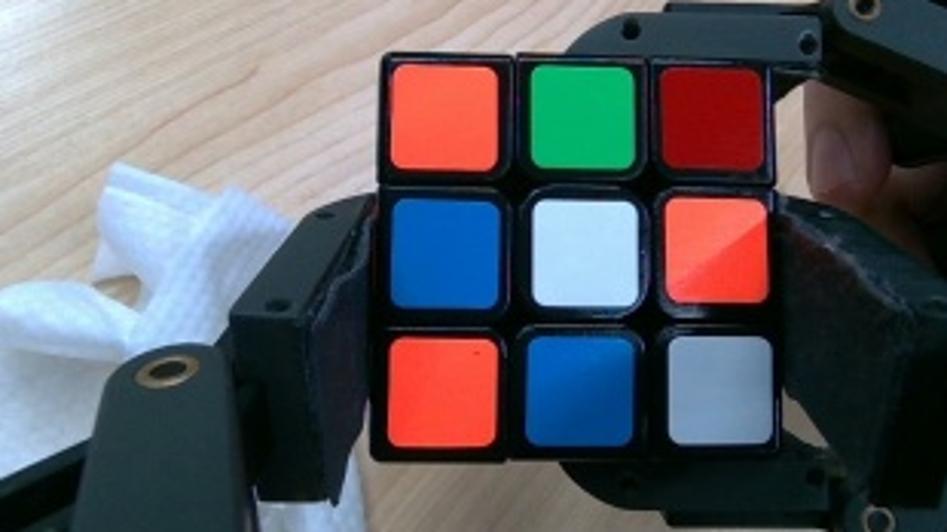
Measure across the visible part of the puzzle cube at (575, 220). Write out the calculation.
Real size ≈ 5.5 cm
Edges: (575, 56), (575, 457)
Size in the image = 457 - 56 = 401 px
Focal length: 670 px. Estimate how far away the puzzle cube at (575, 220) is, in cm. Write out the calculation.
Distance from the camera = focal length · real size / size in the image = 670 · 5.5 / 401 = 9.2 cm
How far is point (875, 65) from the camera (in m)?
0.11
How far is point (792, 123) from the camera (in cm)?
31.5
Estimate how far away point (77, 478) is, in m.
0.07
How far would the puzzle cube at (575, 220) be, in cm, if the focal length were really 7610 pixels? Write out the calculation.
Distance from the camera = focal length · real size / size in the image = 7610 · 5.5 / 401 = 104.4 cm
